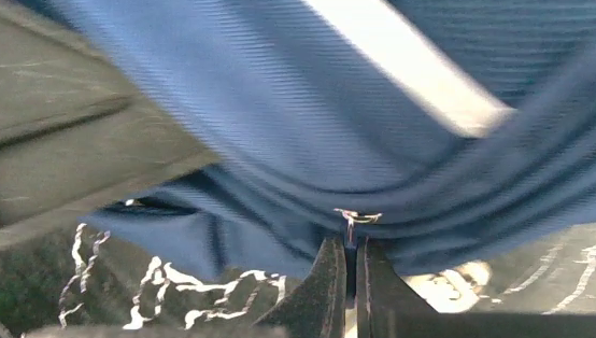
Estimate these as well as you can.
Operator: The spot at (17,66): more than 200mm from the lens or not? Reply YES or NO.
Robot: NO
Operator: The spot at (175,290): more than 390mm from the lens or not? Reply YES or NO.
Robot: NO
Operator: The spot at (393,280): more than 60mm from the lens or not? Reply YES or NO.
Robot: YES
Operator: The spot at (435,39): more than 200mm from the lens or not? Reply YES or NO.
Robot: NO
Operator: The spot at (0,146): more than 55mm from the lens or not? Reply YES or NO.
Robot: YES
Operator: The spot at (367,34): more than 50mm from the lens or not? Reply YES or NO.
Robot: YES
